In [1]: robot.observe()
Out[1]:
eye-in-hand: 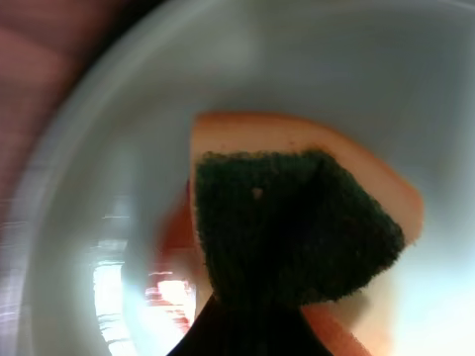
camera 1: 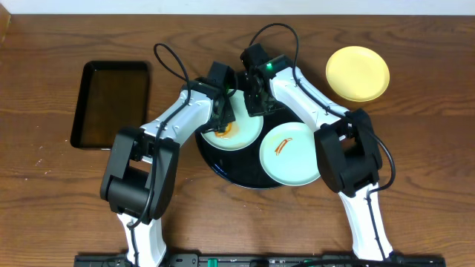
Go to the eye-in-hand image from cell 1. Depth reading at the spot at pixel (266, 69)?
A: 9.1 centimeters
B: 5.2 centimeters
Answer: A
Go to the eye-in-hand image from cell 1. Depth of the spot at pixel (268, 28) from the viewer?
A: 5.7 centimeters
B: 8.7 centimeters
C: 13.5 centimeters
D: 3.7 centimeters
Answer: B
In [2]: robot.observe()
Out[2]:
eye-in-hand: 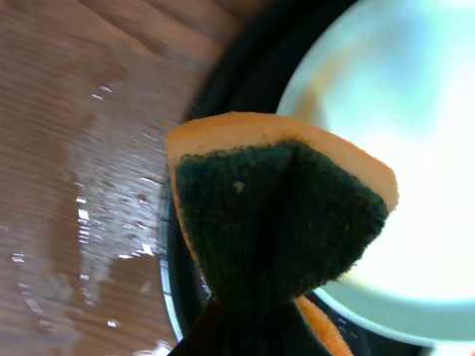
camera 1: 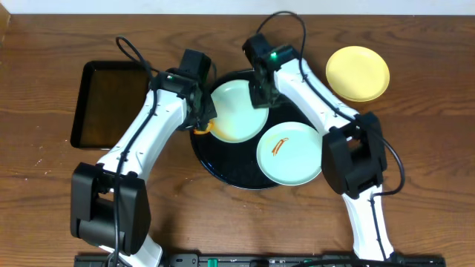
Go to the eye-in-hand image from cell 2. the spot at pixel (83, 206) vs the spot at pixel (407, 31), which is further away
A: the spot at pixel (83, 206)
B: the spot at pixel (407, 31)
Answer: A
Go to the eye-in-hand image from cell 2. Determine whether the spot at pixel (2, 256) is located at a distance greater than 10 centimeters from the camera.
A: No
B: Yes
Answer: B
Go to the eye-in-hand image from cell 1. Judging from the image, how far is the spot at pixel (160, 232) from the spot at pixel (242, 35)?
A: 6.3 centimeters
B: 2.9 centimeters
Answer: A
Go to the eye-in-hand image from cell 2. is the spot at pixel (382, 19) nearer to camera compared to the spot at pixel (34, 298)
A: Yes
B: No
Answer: A
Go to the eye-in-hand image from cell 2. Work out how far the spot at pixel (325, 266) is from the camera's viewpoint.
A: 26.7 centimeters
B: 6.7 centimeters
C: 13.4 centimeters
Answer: B
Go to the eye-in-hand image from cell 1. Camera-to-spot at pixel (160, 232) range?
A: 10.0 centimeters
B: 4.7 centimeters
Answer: A
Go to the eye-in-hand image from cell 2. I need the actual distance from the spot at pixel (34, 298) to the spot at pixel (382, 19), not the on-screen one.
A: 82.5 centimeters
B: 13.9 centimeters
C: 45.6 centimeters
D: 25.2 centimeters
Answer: D
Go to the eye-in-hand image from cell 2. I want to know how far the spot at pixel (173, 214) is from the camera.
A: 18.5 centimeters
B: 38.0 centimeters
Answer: A
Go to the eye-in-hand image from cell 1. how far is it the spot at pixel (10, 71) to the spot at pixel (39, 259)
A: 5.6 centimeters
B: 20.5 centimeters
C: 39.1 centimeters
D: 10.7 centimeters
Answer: A
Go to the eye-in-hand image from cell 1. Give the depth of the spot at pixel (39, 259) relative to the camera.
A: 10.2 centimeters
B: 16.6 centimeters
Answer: A
